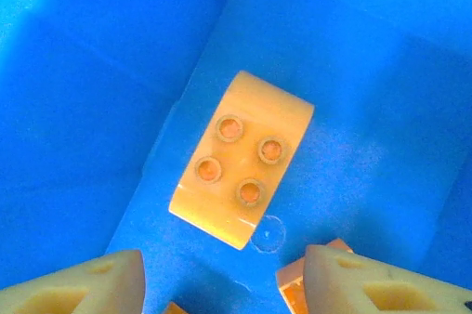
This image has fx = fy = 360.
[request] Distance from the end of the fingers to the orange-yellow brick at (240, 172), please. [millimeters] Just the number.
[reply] 39
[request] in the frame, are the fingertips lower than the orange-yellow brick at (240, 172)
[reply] yes
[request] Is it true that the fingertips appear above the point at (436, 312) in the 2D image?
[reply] yes
